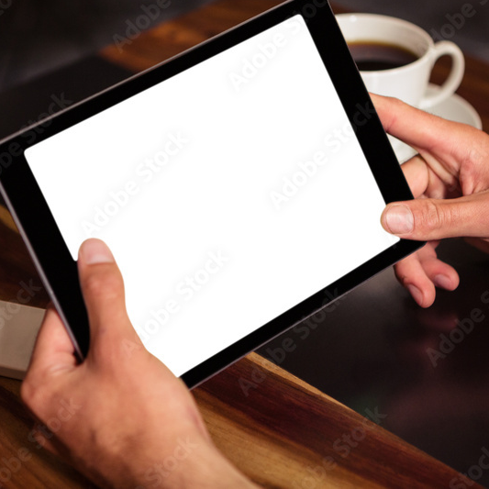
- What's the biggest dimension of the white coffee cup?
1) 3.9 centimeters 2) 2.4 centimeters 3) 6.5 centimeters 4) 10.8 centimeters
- 4
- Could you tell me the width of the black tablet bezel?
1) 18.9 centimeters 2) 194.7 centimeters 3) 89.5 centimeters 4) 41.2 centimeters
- 1
